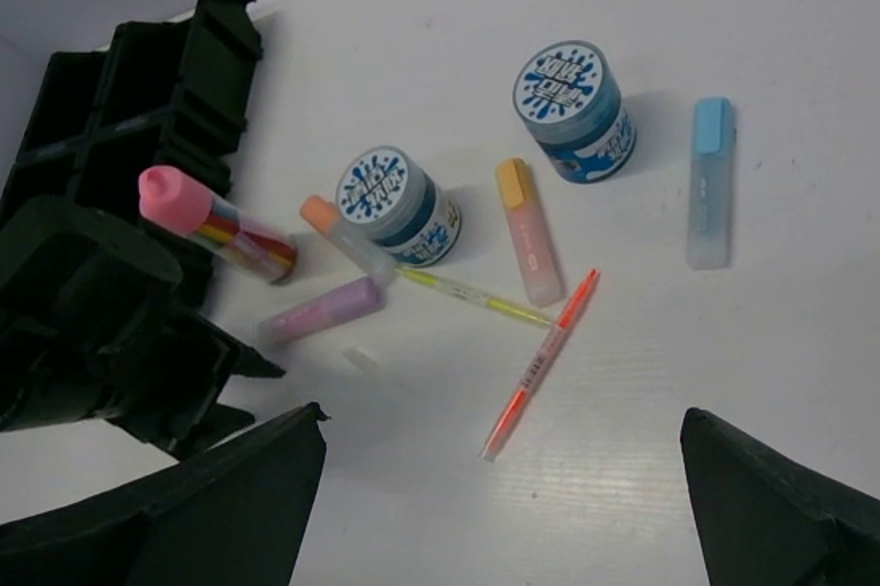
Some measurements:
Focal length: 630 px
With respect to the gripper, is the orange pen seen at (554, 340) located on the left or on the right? The orange pen seen at (554, 340)? right.
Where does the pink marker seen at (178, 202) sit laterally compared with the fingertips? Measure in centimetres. It's 24.0 cm to the left.
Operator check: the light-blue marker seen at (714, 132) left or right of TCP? I'm going with right.
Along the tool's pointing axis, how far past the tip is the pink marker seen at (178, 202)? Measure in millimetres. 275 mm more.
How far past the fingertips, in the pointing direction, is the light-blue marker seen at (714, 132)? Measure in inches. 10.9 in forward.
